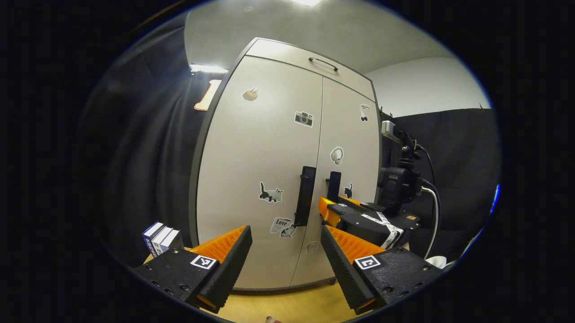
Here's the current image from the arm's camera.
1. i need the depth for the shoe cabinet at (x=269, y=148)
297 millimeters
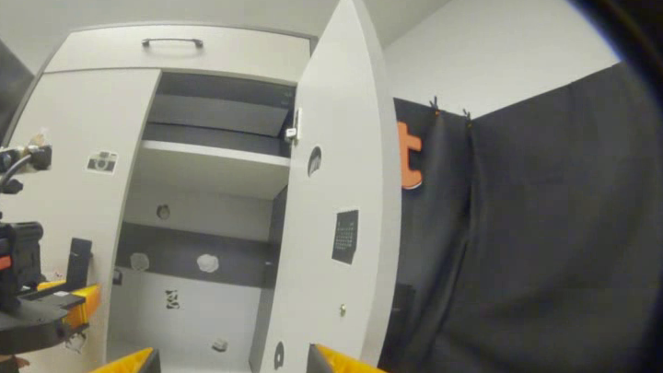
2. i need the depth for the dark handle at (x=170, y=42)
450 millimeters
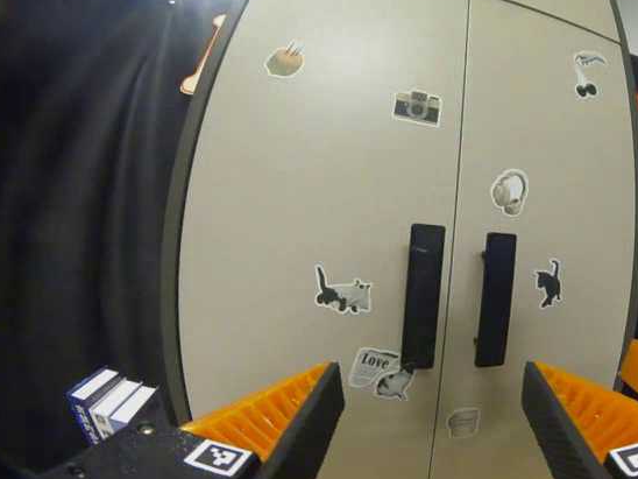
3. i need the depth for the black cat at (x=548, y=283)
330 millimeters
